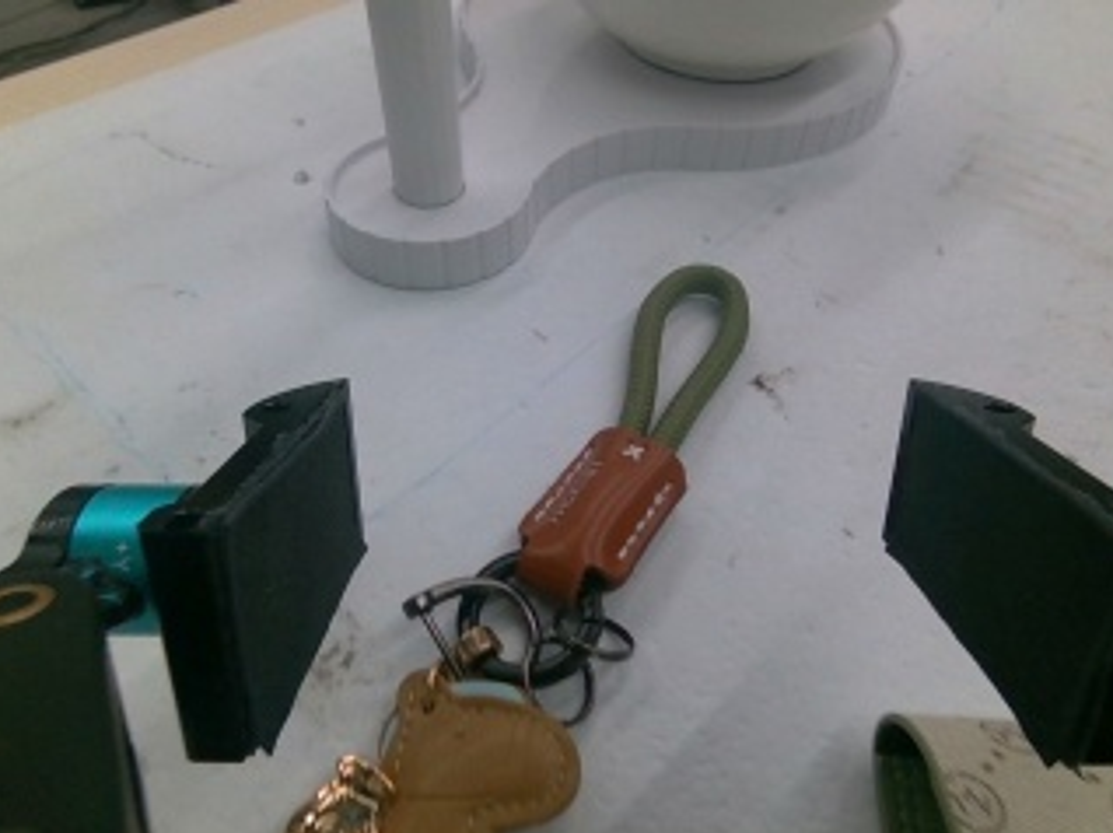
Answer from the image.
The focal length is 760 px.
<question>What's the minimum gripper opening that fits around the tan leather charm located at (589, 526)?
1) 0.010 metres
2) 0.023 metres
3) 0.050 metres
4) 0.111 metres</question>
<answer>2) 0.023 metres</answer>
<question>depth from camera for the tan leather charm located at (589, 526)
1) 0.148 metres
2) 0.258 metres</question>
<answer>1) 0.148 metres</answer>
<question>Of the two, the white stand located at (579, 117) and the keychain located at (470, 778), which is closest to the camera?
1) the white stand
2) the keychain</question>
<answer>2) the keychain</answer>
